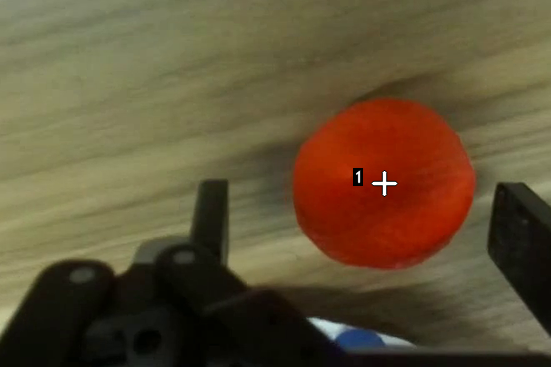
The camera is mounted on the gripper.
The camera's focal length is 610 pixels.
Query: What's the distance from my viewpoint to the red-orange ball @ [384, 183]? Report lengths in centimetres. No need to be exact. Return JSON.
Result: {"result_cm": 13}
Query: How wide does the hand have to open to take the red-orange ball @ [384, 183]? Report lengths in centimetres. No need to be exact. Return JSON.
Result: {"result_cm": 4}
